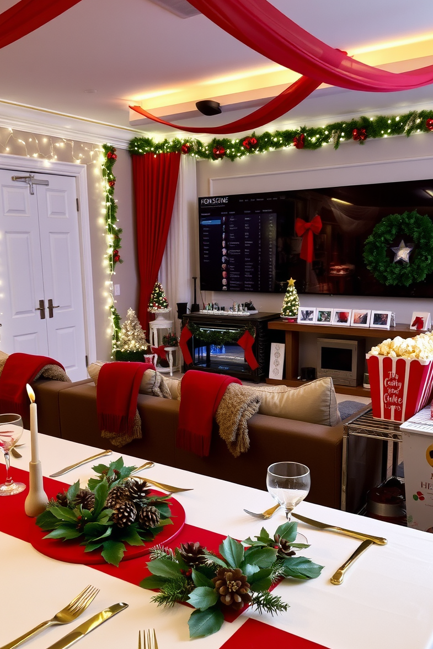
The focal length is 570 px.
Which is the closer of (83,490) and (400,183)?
(83,490)

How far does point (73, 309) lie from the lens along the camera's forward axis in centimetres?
621

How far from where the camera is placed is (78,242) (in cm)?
622

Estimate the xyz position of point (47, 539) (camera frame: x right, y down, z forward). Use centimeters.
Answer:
(-38, 49, 126)

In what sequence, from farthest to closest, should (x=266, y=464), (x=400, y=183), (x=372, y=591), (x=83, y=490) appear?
(x=400, y=183) → (x=266, y=464) → (x=83, y=490) → (x=372, y=591)

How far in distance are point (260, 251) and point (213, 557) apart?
5533 mm

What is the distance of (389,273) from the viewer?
221 inches

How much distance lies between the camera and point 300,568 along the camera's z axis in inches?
44.0

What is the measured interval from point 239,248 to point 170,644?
19.2 feet

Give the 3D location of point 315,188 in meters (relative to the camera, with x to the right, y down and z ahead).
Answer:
(1.06, -1.45, 6.11)

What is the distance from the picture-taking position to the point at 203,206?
675cm

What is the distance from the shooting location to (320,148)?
6031 mm

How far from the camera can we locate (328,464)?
2.41m

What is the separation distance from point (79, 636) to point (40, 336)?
5162 millimetres

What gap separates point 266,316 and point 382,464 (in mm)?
3459

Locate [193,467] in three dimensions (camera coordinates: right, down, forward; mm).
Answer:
(-115, 726, 2846)

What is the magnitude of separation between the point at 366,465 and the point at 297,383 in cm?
339

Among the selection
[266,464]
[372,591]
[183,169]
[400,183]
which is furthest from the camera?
[183,169]

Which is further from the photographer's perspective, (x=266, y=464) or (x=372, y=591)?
(x=266, y=464)

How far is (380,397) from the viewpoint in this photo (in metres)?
2.53

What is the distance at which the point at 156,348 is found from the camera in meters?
6.69

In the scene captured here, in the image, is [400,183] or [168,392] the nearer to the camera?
[168,392]

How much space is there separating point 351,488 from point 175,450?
0.92m
